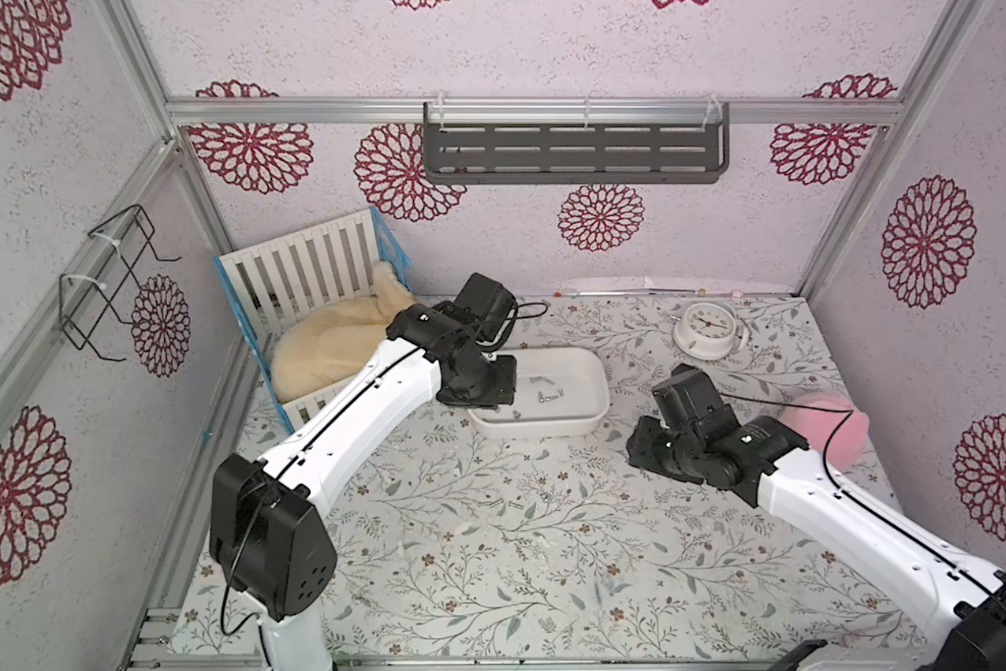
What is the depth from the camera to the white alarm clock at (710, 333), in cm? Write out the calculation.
True size ~ 13.6 cm
Edge pixels: (678, 317), (742, 349)
Apparent size = sqrt((742 - 678)**2 + (349 - 317)**2) = 72 px
Focal length ~ 590 px
Distance from the camera = focal length * true size / apparent size = 590 * 13.6 / 72 = 111.4 cm
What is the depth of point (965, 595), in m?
0.428
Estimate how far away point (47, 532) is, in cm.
73.4
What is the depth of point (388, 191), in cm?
109.5
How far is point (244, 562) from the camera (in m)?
0.494
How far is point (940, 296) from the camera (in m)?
0.907
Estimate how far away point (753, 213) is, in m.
1.145
